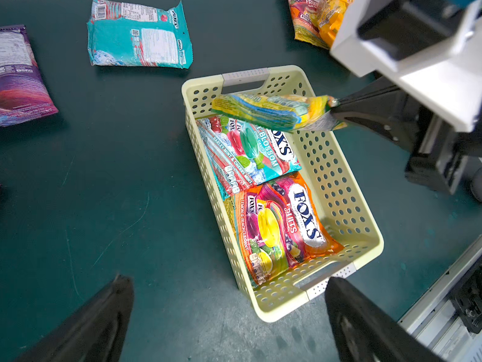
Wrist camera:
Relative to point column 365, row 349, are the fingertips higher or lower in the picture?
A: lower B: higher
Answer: B
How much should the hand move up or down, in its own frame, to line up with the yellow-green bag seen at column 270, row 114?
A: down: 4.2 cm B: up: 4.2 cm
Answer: B
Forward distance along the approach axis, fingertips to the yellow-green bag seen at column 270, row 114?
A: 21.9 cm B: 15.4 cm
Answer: B
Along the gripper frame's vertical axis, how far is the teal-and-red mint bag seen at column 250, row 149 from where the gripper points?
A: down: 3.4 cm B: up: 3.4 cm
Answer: A
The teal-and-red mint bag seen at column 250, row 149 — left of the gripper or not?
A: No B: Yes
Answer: A
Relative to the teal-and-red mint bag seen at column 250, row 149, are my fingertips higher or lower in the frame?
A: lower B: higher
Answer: A
